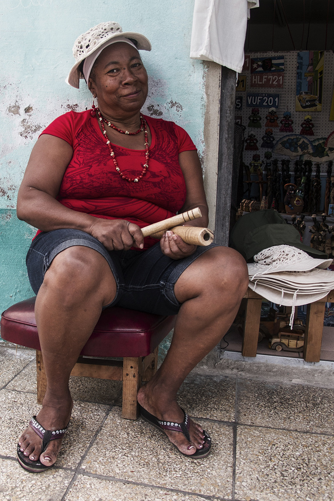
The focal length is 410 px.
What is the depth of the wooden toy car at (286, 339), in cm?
249.8
